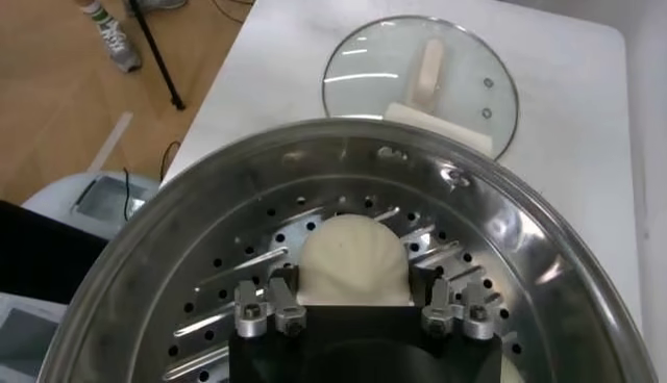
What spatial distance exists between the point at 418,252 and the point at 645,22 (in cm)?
59.8

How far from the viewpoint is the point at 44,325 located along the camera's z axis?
0.811 metres

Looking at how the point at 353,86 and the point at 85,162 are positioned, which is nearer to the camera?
the point at 353,86

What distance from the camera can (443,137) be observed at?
21.8 centimetres

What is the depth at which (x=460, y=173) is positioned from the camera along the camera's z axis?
0.732 feet

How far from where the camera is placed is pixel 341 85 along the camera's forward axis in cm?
49.4

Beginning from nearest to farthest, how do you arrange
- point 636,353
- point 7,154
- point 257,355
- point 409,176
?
point 257,355 → point 636,353 → point 409,176 → point 7,154

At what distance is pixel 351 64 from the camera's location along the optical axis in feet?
1.674

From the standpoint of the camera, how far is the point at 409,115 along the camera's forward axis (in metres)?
0.249

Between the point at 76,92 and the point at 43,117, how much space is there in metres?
0.155

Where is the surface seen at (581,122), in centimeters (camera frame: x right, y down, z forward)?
(35.3, -10.2, 48.9)

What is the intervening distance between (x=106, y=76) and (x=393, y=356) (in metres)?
1.708

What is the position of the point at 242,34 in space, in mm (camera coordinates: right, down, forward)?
(-148, -247, 530)

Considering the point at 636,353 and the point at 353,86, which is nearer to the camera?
the point at 636,353

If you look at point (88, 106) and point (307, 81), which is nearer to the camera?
point (307, 81)

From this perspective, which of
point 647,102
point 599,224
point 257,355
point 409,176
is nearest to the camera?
point 257,355

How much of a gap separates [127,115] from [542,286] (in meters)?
1.534

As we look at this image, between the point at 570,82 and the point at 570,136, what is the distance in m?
0.098

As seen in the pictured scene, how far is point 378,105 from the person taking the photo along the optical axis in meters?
0.482

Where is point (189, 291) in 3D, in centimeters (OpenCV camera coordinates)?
(-10.7, 7.1, 24.5)

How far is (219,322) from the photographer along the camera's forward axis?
0.239 m

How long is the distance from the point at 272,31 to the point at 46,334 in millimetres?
881

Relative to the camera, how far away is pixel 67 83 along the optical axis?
4.579 ft
